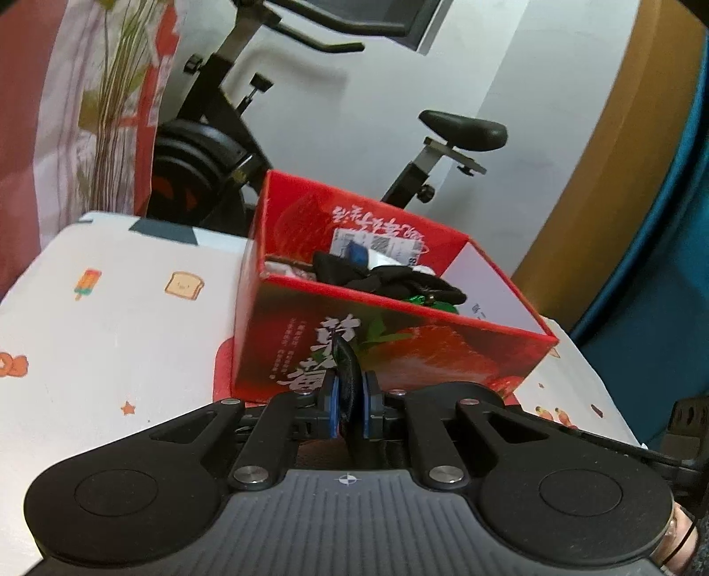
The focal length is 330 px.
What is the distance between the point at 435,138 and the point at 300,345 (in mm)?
1047

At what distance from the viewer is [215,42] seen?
714 millimetres

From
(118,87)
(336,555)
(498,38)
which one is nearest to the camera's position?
(336,555)

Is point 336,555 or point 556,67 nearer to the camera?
point 336,555

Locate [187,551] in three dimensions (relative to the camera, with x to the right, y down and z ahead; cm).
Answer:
(-2.4, 3.9, 3.4)

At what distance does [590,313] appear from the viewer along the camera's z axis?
2.600 feet

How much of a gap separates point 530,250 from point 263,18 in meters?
0.84

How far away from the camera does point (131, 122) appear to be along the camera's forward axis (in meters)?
0.40

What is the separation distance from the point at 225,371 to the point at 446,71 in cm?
112.1

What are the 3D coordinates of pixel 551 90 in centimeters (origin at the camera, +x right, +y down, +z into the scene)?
(57.0, -58.3, 66.4)

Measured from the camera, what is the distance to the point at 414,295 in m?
0.34

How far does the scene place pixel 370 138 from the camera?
1.01 m

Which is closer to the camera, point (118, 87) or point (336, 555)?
point (336, 555)

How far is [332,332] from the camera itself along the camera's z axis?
22.2 centimetres

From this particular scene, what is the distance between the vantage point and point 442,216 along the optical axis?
3.665 ft

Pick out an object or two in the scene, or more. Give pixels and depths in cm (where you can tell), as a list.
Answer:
- strawberry box (399, 350): 24.5 cm
- sleep mask (348, 368)
- exercise bike (222, 146): 67.9 cm
- printed cloth (111, 310): 26.1 cm

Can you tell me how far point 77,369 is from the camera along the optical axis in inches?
7.79

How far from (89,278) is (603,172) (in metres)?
0.92
